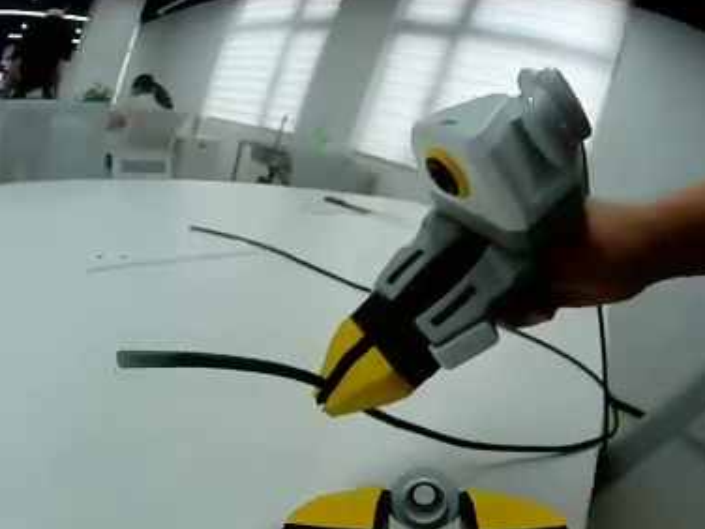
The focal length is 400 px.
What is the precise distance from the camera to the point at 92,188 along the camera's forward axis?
0.819 meters

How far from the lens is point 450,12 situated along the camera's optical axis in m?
2.603

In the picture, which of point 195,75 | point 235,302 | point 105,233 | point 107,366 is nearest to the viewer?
point 107,366

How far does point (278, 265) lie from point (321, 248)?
0.585 ft

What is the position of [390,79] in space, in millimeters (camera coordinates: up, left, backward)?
(1487, -252, -2938)

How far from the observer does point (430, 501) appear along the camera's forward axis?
0.109m

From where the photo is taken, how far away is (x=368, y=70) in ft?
10.015

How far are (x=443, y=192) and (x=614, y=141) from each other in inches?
96.84

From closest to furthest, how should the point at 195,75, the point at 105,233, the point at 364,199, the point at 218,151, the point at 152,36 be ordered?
1. the point at 105,233
2. the point at 364,199
3. the point at 218,151
4. the point at 195,75
5. the point at 152,36

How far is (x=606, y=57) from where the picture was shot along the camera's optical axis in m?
1.956

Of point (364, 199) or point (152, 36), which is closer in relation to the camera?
point (364, 199)

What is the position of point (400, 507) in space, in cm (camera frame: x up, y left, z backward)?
(-7.6, -1.3, -10.8)

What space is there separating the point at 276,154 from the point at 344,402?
324.1cm

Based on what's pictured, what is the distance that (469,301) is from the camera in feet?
0.600

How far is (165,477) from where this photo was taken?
200 millimetres

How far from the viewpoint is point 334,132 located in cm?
327.0

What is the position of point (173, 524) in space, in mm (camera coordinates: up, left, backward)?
(-136, 107, -170)

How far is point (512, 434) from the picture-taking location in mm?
330

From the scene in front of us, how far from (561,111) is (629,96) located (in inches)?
100.95

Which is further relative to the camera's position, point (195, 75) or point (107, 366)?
point (195, 75)

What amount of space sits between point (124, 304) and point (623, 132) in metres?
2.580

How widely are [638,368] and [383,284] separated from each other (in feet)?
8.212
